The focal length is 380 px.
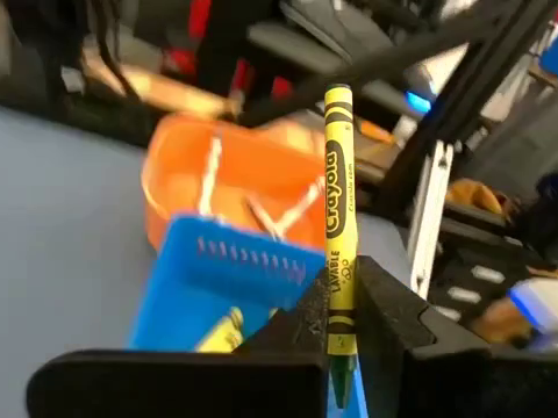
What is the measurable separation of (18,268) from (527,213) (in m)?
0.570

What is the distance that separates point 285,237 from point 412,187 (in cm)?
16.2

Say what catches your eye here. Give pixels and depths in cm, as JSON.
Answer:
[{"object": "blue basket", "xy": [229, 273], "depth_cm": 25.6}, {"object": "orange basket", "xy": [224, 174], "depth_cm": 33.1}]

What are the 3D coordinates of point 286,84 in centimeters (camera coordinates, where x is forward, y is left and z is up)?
(64.9, -1.4, 21.5)

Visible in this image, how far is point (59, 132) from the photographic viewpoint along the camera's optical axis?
13.08 inches

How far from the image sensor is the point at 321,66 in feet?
2.029

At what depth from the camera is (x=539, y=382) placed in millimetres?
33

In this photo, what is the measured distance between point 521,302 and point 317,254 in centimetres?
53.1

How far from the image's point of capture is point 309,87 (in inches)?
13.18

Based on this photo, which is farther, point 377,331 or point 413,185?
point 413,185

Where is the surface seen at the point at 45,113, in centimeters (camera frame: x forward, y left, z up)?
(33.2, 20.3, 8.3)

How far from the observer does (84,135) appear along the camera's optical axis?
34.2cm

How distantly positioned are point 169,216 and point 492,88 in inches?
11.69

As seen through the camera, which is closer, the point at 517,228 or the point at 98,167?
the point at 98,167

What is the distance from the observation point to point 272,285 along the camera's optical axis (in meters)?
0.265

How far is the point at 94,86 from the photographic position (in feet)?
1.241

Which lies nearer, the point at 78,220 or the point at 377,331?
the point at 377,331

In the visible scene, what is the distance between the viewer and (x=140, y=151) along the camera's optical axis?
356 millimetres
